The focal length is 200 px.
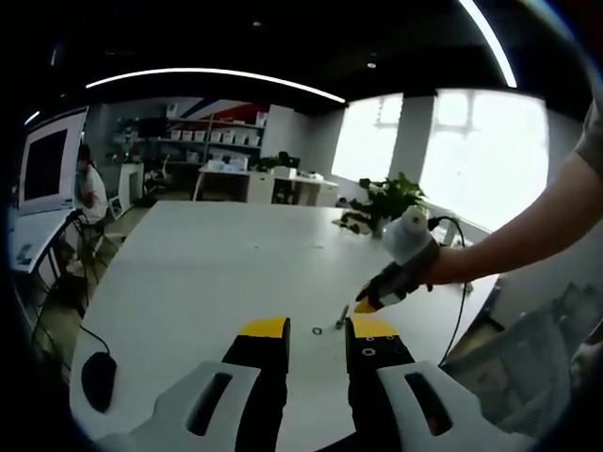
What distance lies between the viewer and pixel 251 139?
15.581 feet

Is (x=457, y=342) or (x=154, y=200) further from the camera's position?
(x=154, y=200)

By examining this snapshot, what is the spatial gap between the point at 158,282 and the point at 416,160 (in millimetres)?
3187

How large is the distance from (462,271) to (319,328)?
28.1cm

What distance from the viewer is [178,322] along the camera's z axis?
28.1 cm

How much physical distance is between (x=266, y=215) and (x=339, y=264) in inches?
21.11

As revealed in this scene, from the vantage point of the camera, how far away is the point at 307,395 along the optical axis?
21.9cm

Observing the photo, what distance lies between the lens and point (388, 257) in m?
0.79

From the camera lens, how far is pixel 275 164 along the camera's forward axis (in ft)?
10.65

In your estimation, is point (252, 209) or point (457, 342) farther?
point (252, 209)

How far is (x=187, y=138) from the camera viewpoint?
3968mm

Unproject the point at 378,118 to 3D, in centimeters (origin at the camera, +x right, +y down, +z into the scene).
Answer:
(128.5, -222.0, 330.8)

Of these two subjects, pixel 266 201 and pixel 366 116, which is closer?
pixel 266 201

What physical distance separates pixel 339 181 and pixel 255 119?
118.41 inches

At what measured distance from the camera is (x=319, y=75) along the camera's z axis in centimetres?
338.4

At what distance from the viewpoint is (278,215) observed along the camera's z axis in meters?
1.07

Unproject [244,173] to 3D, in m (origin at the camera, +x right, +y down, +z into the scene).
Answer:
(-1.040, -0.878, 2.828)
